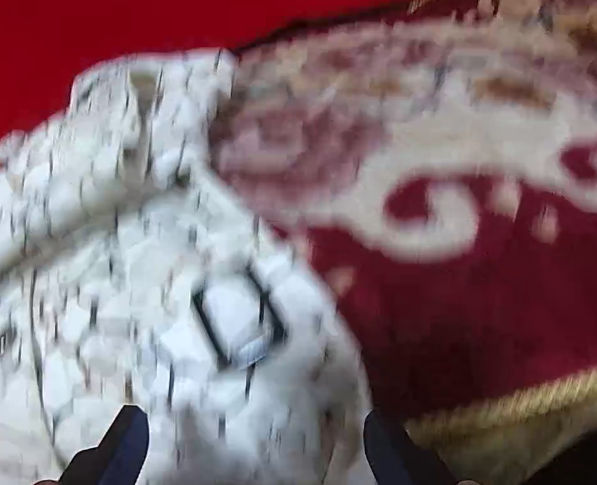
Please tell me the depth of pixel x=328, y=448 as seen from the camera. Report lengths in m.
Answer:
0.109 m
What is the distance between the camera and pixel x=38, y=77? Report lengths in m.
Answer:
0.451 m
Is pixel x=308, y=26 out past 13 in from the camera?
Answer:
yes
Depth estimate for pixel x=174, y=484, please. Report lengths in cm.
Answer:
10.8 cm
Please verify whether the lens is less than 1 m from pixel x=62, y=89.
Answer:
yes
